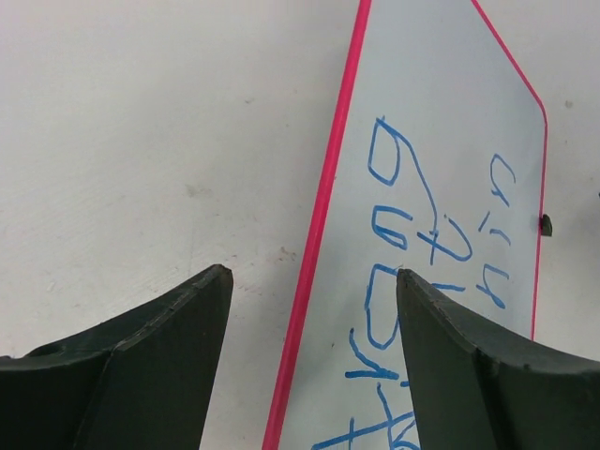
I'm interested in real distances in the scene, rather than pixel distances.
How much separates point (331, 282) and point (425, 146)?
0.393ft

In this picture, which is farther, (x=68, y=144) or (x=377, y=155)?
(x=68, y=144)

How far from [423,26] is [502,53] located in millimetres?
137

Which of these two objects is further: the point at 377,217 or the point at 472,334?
the point at 377,217

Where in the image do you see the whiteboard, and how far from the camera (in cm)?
(454, 93), 28.9 cm

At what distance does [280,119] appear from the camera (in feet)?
1.301

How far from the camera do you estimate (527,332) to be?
1.196ft

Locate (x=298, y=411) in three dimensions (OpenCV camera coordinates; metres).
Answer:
(0.000, 0.082, 0.178)

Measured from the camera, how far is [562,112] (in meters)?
0.472

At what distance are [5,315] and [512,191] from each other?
42.7 centimetres

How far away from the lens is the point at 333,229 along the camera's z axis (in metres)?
0.198

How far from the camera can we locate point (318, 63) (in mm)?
419

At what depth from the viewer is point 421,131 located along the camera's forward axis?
0.842 feet

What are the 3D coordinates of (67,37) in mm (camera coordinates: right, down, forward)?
(-207, -167, 372)

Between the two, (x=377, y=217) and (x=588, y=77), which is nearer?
(x=377, y=217)

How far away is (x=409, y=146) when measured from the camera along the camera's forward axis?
0.246 metres

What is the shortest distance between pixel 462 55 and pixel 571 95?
284 millimetres

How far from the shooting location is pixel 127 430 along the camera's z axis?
77mm
